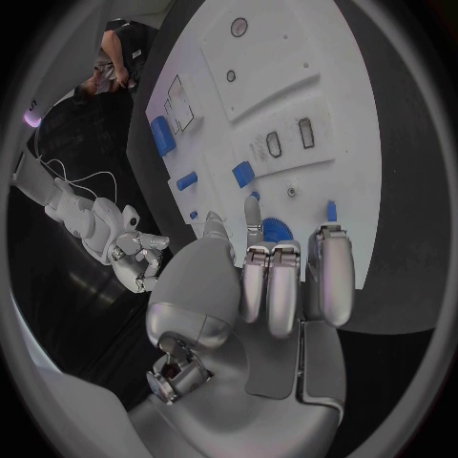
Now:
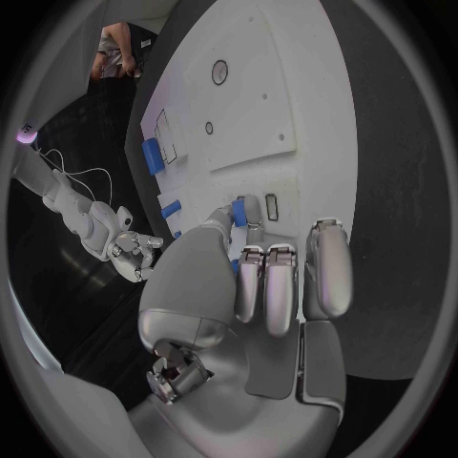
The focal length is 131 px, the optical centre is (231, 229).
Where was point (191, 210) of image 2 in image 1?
[209, 179]
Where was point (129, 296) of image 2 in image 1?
[138, 312]
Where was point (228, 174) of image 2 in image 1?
[253, 118]
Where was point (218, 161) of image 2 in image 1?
[242, 105]
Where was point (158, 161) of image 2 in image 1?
[169, 138]
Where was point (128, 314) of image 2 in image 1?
[141, 327]
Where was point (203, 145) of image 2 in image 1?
[224, 95]
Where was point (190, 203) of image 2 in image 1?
[207, 171]
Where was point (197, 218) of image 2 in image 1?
[216, 186]
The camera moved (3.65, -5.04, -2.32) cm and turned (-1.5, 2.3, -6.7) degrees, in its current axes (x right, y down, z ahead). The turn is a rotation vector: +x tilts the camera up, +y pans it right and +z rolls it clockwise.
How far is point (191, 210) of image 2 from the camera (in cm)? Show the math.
Match in image 1: (209, 179)
Lens distortion: too large to triangulate
Estimated depth ~ 23.2 cm
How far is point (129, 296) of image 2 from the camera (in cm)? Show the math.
Match in image 1: (138, 312)
Lens distortion: too large to triangulate
Estimated depth ~ 117.1 cm
